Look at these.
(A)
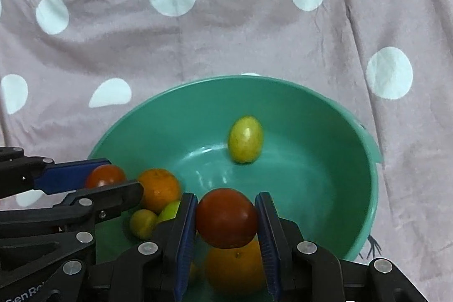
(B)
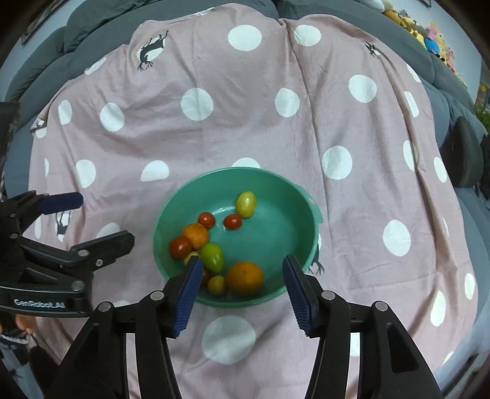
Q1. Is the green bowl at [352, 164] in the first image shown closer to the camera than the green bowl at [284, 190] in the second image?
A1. Yep.

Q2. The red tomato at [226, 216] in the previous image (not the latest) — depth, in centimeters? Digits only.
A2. 10.5

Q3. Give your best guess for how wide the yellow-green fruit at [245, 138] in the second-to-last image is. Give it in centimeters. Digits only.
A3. 3.4

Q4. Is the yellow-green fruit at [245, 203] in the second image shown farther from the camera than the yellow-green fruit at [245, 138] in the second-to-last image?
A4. Yep.

